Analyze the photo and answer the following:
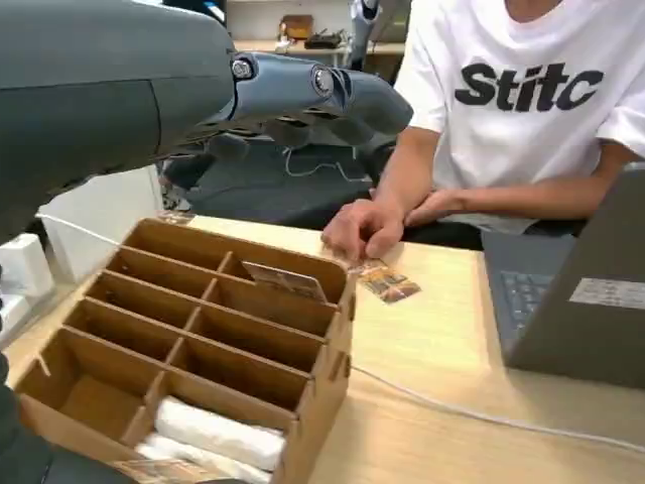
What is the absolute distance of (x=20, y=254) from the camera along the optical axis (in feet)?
1.358

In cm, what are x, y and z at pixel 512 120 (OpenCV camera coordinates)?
(27.9, -17.9, 66.6)

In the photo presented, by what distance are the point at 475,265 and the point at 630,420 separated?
0.767 feet

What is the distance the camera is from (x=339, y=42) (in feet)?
7.602

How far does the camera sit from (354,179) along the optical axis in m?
2.574

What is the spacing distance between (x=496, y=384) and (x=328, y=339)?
20.8 centimetres

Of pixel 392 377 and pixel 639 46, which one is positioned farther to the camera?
pixel 639 46

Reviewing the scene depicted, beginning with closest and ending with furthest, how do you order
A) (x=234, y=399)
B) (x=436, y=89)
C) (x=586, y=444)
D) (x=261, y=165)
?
1. (x=234, y=399)
2. (x=586, y=444)
3. (x=436, y=89)
4. (x=261, y=165)

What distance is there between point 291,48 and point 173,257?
2.259 meters

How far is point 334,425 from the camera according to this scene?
1.196 ft

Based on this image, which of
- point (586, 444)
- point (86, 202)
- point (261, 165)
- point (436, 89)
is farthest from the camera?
point (261, 165)

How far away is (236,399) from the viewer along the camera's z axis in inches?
10.73

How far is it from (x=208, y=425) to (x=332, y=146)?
2861 millimetres

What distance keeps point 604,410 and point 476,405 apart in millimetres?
108

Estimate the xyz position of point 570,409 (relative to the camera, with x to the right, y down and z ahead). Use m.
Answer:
(0.213, 0.145, 0.390)

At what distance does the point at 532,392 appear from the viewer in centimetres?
40.4

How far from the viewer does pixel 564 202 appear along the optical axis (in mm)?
650

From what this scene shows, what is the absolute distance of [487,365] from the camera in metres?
0.430

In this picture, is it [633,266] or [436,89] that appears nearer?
[633,266]

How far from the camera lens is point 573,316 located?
0.342 metres

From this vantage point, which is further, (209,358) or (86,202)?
(86,202)

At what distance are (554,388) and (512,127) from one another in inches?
15.99

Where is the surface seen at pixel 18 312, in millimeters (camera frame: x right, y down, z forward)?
(-316, 73, 429)
